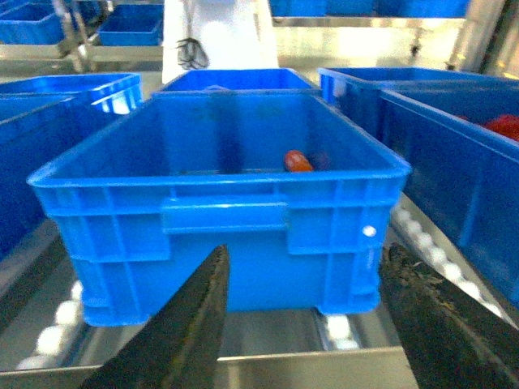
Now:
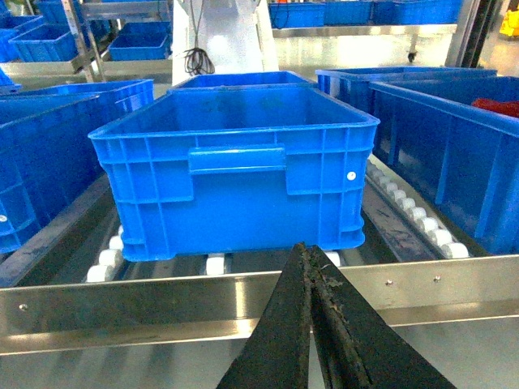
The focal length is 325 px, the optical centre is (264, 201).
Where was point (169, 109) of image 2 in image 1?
[151, 119]
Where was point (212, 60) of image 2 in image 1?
[207, 51]
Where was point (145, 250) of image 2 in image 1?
[110, 313]
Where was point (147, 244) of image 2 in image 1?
[112, 306]
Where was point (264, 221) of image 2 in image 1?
[259, 281]
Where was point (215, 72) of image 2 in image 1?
[209, 66]
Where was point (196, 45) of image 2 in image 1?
[189, 35]
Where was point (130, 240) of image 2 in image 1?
[90, 301]
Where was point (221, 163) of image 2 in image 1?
[205, 220]
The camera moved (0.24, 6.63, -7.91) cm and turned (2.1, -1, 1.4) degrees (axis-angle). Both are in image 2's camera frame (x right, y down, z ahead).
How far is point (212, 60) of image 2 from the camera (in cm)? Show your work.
Match in image 1: (207, 51)
Lens distortion: small
Without the rotation = (207, 51) rotated by (-2.1, 1, -1.4) degrees = (210, 67)
Parallax in y = 67 - 60 = 7 px, too small to triangulate
Depth by eye ≈ 144.5 cm
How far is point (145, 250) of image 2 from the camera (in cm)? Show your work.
Match in image 1: (110, 313)
Lens distortion: small
Without the rotation = (110, 313) rotated by (-2.1, 1, -1.4) degrees = (118, 329)
Parallax in y = 329 - 250 = 79 px
Pixels from centre = 329 - 201 = 128 px
Depth = (focal length × move down - pixels from centre × move ahead) / parallax = (325 × 6.63 - 128 × (-7.91)) / 79 = (2154.75 - (-1012.48)) / 79 = 3167.23 / 79 = 40.1 cm
